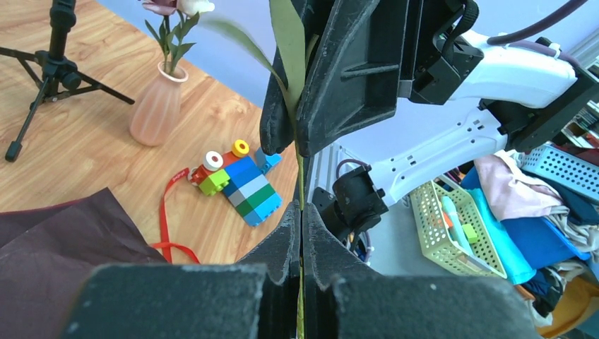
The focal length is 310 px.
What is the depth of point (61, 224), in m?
0.291
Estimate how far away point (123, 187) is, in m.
0.396
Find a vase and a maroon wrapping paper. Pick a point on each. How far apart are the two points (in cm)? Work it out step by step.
Vase: at (157, 109), depth: about 41.0 cm
Maroon wrapping paper: at (67, 238), depth: about 29.1 cm
Gap across the image: about 15.2 cm
Depth gap = 41.0 - 29.1 = 11.9 cm
Total distance = sqrt(gap across the image^2 + depth gap^2) = sqrt(15.2^2 + 11.9^2) = 19.3 cm
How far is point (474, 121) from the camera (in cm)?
42.6
